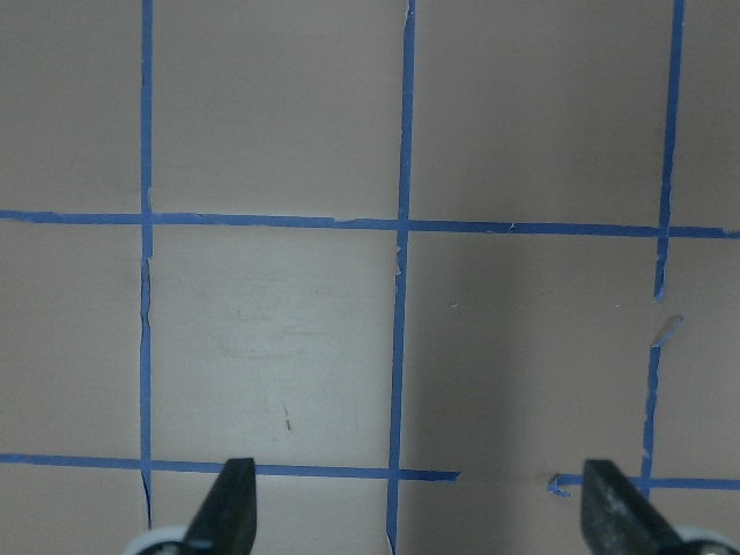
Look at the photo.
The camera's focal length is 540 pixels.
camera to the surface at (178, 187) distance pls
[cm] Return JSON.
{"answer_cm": 50.0}
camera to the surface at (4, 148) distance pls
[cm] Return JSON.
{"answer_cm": 50.0}
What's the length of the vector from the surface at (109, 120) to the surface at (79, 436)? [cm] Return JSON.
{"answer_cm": 30.3}
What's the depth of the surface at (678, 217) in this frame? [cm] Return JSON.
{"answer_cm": 49.4}
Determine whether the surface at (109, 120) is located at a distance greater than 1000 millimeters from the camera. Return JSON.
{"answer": false}
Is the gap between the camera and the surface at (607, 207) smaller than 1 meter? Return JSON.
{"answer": true}
